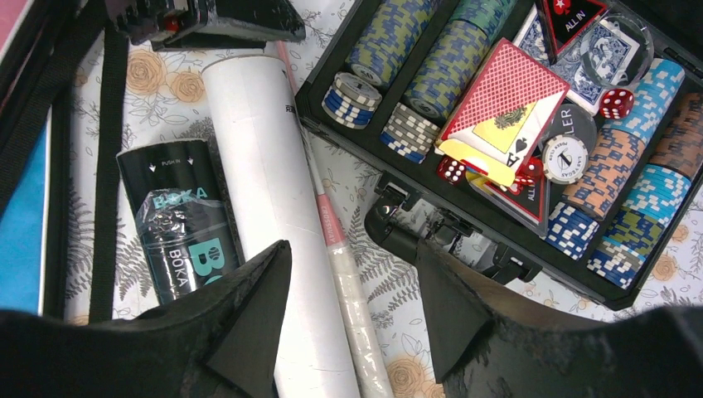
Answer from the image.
If a tag for the gripper must sit beside it facing away from the white tube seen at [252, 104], should it go on the gripper's right or left side?
(1) right
(2) left
1
Judging by the camera image, is 'the gripper is not to the left of the white tube' true or false?
(1) true
(2) false
1
